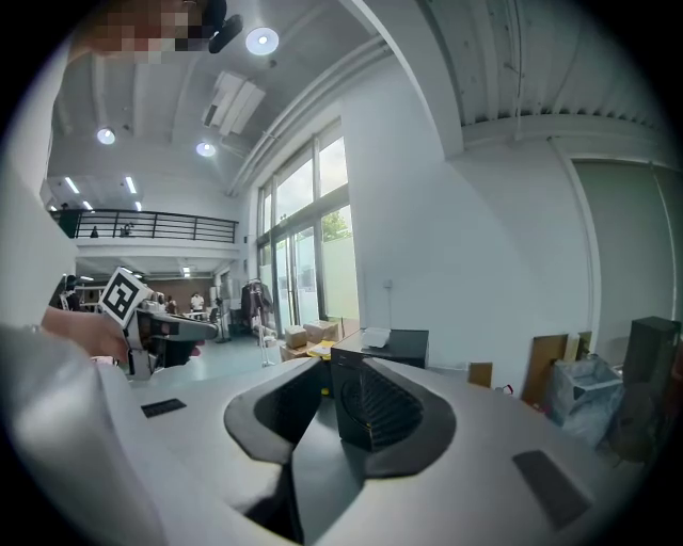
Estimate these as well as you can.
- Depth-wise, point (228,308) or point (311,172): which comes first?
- Between point (228,308) and point (311,172), the lens is nearest to point (311,172).
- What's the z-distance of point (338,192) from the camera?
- Seen from the camera, point (338,192) lies at a depth of 2.55 metres.
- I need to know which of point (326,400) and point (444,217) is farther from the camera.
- Of point (326,400) and point (444,217), the one sitting further away is point (326,400).
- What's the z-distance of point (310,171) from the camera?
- Point (310,171) is at a depth of 3.22 metres.
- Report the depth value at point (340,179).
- Along the camera's viewing axis, point (340,179) is 2.62 metres out.
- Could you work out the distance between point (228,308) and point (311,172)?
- The real-world distance between point (228,308) and point (311,172) is approximately 4.51 metres.
